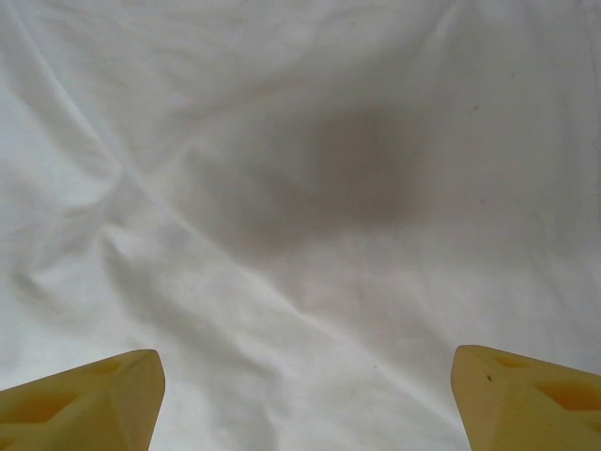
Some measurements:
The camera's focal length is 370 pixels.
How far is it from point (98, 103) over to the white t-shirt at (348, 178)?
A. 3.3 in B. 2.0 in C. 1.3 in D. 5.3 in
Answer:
D. 5.3 in
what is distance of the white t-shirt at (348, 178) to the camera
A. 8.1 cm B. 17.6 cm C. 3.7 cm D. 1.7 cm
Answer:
B. 17.6 cm
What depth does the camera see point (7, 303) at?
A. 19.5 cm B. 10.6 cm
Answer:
A. 19.5 cm
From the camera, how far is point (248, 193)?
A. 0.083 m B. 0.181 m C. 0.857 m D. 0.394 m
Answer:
B. 0.181 m
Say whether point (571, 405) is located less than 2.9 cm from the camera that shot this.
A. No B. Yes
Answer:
A. No
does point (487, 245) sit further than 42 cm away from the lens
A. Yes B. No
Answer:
B. No
